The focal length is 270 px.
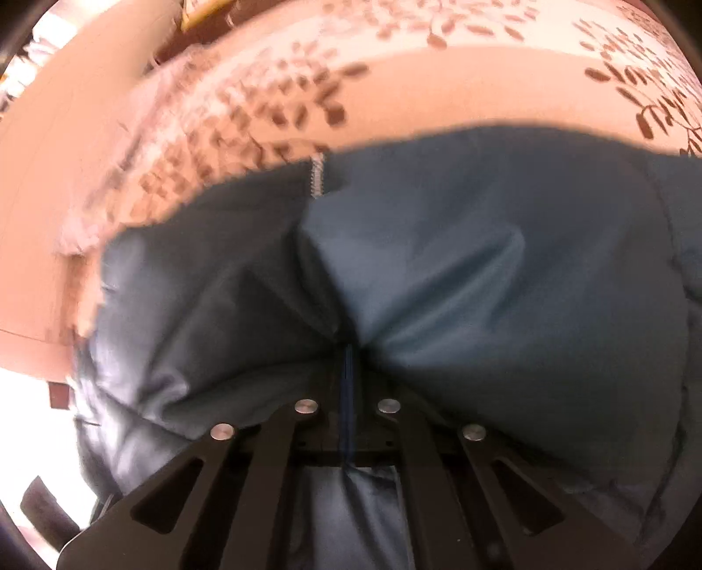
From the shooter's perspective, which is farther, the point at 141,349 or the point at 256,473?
the point at 141,349

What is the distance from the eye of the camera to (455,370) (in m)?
0.101

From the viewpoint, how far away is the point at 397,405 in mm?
85

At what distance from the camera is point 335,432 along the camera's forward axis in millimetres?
77

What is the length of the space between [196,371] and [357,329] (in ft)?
0.264

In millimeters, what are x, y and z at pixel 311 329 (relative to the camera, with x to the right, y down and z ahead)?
(-17, 19, 125)

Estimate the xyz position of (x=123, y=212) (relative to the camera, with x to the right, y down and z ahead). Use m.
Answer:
(-0.435, -0.146, 0.377)

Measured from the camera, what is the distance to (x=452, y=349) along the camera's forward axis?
0.103 metres

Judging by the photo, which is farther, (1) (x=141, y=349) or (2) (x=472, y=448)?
(1) (x=141, y=349)

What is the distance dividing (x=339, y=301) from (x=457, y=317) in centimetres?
5.5

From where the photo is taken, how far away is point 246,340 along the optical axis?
11.8 centimetres

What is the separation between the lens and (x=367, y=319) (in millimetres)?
122

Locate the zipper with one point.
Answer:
[316,177]

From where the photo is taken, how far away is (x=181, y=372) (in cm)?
11.2

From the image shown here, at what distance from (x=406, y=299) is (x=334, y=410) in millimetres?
53

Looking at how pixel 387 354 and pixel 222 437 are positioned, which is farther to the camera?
pixel 387 354

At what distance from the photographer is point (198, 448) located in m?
0.061

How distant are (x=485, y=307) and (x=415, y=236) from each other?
0.041 m
